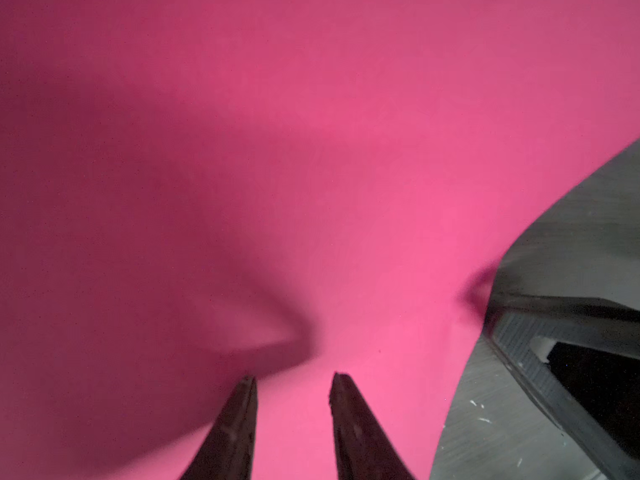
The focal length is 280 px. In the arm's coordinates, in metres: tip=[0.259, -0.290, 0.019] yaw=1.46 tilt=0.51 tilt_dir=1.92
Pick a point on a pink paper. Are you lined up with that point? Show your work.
Pink paper: at (244, 248)
Where the gripper would land: (283, 384)
Offset right in the image ~ -0.012 m
Offset up in the image ~ 0.049 m
Image right, in the arm's axes = (cos(yaw), sin(yaw)) = (cos(1.46), sin(1.46)) = (0.111, 0.994)
Image up, in the arm's axes = (-sin(yaw), cos(yaw)) = (-0.994, 0.111)
Move = offset right * image right + offset up * image up = -0.012 * (0.111, 0.994) + 0.049 * (-0.994, 0.111) = (-0.050, -0.006) m
Target = tip + move = (0.259, -0.290) + (-0.050, -0.006) = (0.209, -0.296) m
Length of the move = sqrt((-0.050)**2 + (-0.006)**2) = 0.050 m
Lined up (within 0.02 m)? 0.050 >= 0.02, so no
